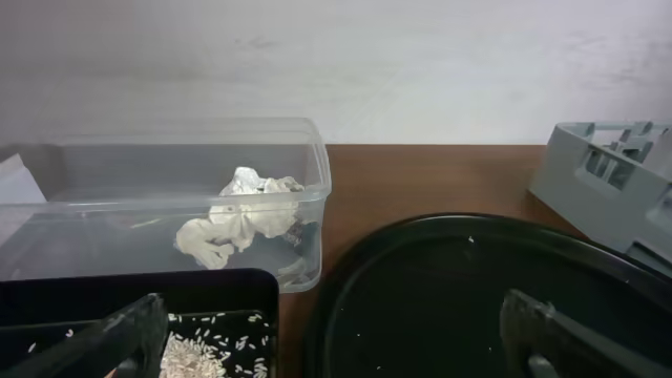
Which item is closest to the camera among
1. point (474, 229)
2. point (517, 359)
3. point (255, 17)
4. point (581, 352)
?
point (581, 352)

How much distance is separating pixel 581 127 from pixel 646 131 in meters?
0.112

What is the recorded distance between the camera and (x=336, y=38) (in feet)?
1.774

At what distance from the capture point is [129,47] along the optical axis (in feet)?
1.693

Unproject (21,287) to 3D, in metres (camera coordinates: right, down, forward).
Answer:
(-0.244, 0.075, 0.261)

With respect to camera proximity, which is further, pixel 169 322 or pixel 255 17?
pixel 255 17

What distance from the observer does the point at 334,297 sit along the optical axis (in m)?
0.308

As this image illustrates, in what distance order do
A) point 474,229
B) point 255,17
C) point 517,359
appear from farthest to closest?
point 255,17, point 474,229, point 517,359

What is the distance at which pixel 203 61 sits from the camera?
0.537 meters

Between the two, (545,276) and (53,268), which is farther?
(545,276)

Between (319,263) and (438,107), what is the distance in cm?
40.8

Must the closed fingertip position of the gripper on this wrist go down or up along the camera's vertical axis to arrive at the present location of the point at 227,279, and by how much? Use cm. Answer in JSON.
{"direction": "down", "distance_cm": 4.1}

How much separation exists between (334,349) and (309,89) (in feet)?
1.408

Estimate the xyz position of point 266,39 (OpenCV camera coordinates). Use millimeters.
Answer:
(-111, -236, 531)

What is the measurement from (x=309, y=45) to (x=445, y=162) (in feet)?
0.977

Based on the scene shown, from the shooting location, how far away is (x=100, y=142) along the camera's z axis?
1.348ft

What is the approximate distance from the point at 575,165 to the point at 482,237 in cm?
16.6

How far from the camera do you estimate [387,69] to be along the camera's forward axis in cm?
57.3

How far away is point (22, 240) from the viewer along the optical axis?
268mm

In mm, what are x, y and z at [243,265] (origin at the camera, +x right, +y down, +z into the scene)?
(-90, 72, 326)

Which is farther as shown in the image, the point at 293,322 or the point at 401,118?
the point at 401,118

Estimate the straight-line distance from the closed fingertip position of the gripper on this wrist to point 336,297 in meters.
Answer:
0.223

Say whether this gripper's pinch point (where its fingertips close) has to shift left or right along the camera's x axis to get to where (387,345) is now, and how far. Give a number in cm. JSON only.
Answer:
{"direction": "right", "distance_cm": 4.2}

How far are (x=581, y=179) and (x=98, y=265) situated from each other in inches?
21.23

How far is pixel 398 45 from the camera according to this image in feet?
1.824

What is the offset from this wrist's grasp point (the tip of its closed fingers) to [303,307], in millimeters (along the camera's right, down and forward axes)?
(-29, 71, 210)

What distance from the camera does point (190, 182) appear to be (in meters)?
0.454
